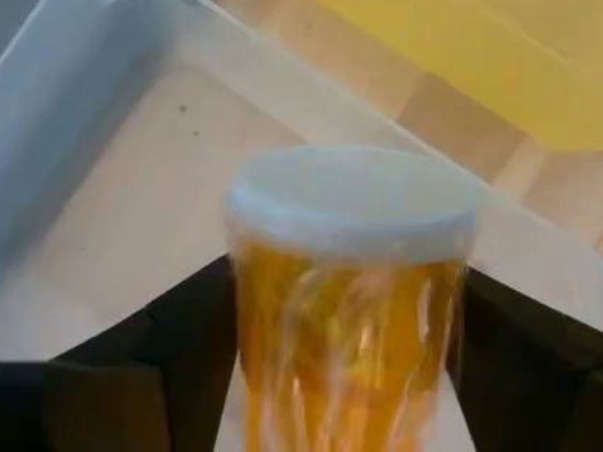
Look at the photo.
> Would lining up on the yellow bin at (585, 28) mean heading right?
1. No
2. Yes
2.
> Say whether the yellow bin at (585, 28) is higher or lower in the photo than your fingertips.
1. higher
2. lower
1.
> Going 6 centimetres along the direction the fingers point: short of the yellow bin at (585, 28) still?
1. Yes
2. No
1.
